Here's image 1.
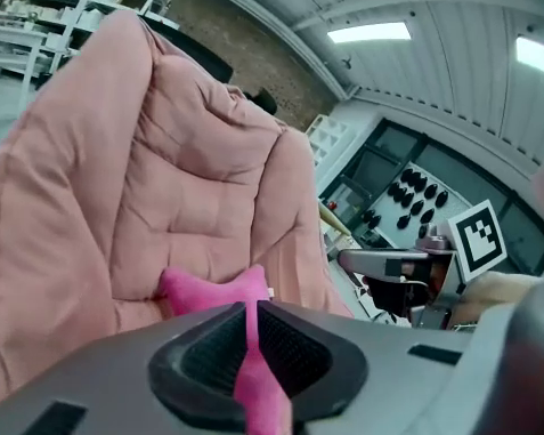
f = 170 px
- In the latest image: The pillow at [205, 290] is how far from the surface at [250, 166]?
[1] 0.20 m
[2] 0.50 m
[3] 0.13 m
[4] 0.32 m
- [4] 0.32 m
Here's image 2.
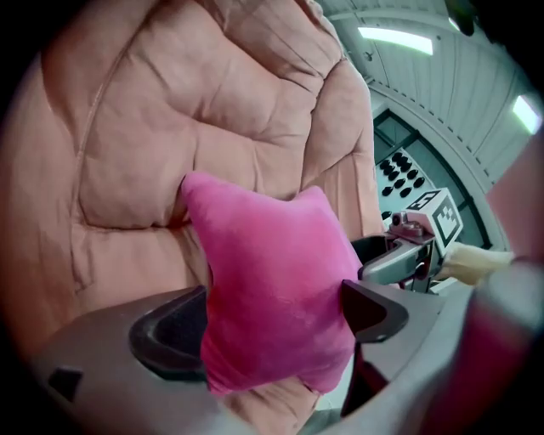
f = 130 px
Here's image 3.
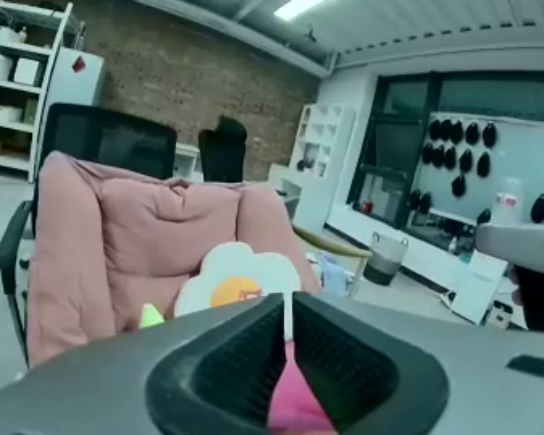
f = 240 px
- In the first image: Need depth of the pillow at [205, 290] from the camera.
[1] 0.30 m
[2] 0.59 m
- [1] 0.30 m
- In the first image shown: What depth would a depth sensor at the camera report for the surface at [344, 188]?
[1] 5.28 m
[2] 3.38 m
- [2] 3.38 m
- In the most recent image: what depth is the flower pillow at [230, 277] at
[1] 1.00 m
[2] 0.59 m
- [2] 0.59 m
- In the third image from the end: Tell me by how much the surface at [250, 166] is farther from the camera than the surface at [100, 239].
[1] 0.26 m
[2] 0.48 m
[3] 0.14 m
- [1] 0.26 m
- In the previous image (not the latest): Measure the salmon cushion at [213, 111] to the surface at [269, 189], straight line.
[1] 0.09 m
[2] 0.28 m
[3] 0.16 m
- [3] 0.16 m
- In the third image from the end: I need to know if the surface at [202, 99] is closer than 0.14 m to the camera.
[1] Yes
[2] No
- [2] No
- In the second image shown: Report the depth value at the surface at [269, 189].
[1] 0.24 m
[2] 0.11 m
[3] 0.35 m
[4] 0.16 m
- [1] 0.24 m
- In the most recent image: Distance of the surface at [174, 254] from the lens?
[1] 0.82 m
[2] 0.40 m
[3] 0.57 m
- [3] 0.57 m
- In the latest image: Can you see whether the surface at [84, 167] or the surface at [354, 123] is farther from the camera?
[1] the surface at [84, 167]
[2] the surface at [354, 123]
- [2] the surface at [354, 123]
